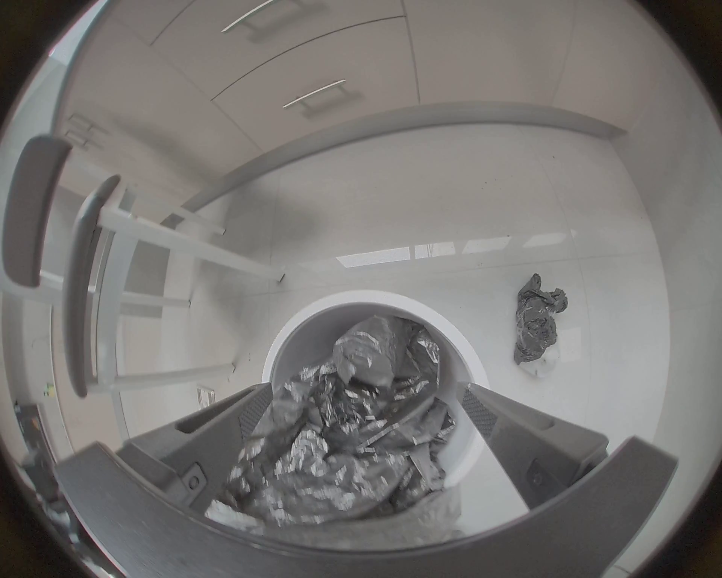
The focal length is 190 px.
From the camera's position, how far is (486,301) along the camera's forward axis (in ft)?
1.178

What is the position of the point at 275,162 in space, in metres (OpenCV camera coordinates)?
(-0.299, -0.444, 0.575)

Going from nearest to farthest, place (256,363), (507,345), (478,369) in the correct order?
(478,369) → (507,345) → (256,363)

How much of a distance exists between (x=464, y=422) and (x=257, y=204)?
30.14 inches

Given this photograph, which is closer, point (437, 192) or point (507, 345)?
point (507, 345)

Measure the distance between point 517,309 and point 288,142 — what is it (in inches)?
29.09

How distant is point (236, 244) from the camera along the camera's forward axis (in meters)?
0.592

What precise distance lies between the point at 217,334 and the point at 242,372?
0.170 metres

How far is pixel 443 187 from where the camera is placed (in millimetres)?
419

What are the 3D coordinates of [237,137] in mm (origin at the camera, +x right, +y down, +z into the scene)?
(-341, -420, 397)

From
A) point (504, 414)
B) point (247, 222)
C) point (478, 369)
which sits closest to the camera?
point (504, 414)

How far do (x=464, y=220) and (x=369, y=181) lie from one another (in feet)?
0.859

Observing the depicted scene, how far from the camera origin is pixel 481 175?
15.61 inches

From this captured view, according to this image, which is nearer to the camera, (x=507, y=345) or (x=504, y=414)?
(x=504, y=414)

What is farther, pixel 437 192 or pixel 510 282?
pixel 437 192

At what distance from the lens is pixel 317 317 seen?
19.4cm

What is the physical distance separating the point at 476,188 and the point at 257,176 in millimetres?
734

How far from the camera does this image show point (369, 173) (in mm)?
484

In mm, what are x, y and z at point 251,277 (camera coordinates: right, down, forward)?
(-332, -38, 547)

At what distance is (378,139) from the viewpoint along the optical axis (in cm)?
49.7

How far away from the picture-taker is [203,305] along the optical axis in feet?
1.973

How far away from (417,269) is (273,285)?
14.97 inches

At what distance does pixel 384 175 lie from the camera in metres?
0.470
